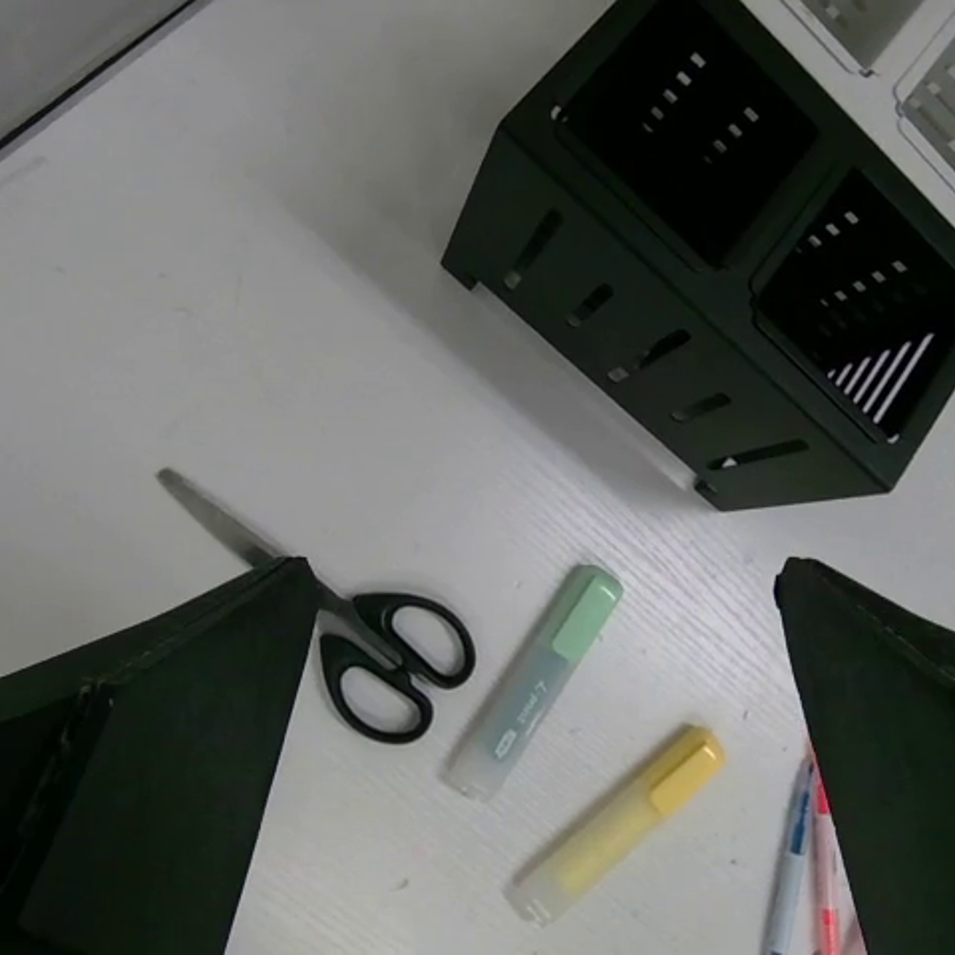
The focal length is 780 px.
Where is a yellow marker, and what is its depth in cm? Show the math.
Pixel: (693, 761)
Endpoints: (520, 914), (715, 741)
Size in pixels = √((715 − 520)² + (914 − 741)²) = 261 px
Physical size ≈ 12.0 cm
Depth = focal length × physical size ÷ size in pixels = 780 × 12.0 ÷ 261 = 35.9 cm
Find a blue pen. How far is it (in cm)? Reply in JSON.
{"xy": [794, 854], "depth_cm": 40.0}
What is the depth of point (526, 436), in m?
0.377
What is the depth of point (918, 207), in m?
0.300
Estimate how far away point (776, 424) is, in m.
0.296
